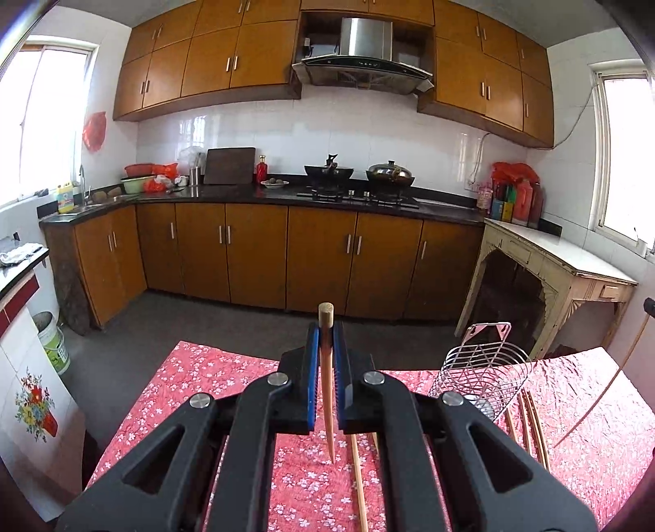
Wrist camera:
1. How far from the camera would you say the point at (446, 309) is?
roughly 1.52 metres
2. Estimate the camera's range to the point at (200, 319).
roughly 1.42 metres
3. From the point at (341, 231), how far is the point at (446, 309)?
roughly 0.87 metres
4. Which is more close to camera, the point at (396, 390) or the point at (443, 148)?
the point at (396, 390)
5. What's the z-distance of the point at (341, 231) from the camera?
roughly 1.35 metres
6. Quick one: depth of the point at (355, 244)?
roughly 1.38 metres
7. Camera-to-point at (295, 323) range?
roughly 1.52 metres
